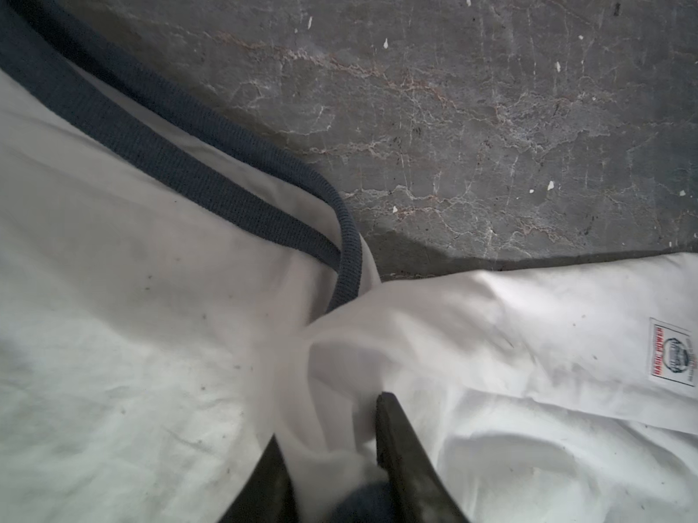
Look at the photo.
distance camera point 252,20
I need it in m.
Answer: 0.129 m
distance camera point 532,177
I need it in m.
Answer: 0.189 m
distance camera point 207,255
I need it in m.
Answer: 0.131 m
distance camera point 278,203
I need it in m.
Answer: 0.140 m
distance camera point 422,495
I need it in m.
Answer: 0.060 m
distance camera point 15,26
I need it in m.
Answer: 0.100 m
